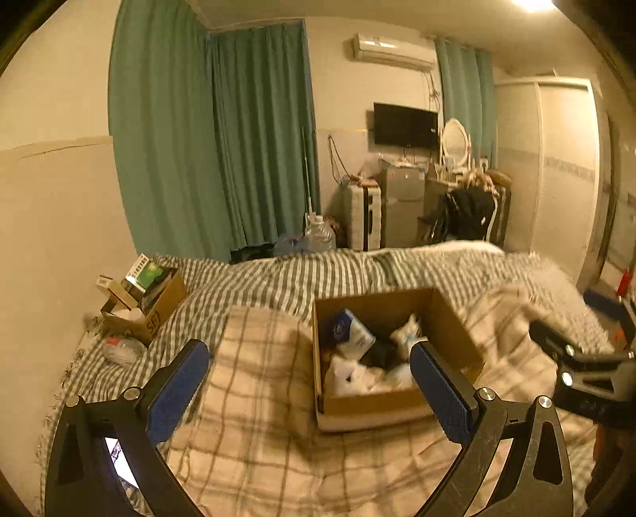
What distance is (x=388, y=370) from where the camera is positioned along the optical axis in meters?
0.36

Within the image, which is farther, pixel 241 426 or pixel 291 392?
pixel 291 392

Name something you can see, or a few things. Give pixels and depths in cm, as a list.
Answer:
- cardboard box [449,318]: 33.4 cm

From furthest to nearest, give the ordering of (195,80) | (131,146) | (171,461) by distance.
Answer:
(195,80) > (131,146) > (171,461)

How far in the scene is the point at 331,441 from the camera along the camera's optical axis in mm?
274

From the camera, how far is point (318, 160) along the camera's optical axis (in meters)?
2.19

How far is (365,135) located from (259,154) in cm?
104.3

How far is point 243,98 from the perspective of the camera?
1.85m

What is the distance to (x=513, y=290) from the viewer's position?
0.39 m

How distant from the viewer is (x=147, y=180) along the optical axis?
90.2 centimetres

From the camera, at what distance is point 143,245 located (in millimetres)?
896

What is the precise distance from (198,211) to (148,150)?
68.8 centimetres

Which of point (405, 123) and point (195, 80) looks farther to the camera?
point (405, 123)

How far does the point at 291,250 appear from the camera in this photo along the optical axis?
202.2 centimetres

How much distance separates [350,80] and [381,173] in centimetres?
103.3

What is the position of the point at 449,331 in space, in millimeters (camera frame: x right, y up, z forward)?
(223, -93, 333)

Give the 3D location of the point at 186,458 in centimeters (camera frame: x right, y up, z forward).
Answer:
(-14.5, -22.1, 19.9)

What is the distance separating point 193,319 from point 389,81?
2632 millimetres
